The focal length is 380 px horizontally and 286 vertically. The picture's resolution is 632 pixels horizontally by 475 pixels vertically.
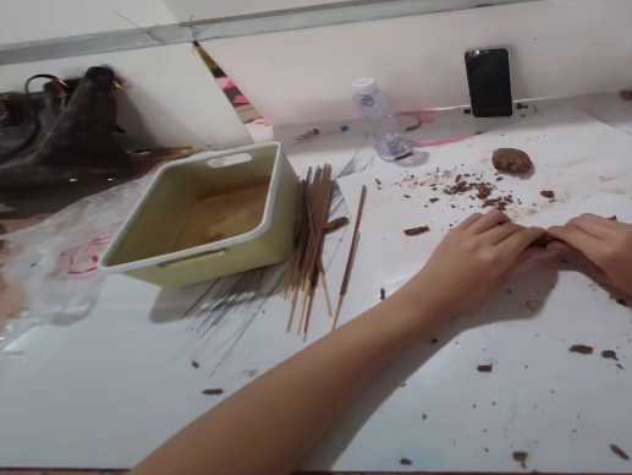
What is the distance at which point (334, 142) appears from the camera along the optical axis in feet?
2.495

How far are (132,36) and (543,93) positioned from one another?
737 mm

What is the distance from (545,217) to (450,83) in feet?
1.326

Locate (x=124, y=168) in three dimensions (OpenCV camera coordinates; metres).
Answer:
(-0.376, -0.203, 0.942)

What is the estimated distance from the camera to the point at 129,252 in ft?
2.189

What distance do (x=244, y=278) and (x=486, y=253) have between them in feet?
1.108

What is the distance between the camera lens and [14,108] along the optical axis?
98.0 cm

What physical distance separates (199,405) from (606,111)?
29.77 inches

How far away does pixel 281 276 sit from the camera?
552 mm

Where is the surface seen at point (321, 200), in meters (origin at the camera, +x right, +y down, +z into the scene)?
(0.009, -0.076, 0.623)

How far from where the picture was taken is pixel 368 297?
472 millimetres

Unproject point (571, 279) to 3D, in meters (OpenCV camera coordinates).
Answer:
(0.267, 0.069, 0.373)

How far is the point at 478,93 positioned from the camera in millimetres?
585

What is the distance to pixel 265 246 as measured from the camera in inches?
23.41

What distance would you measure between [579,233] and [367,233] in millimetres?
278

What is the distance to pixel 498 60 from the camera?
502 millimetres

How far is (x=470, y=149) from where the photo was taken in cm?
57.4
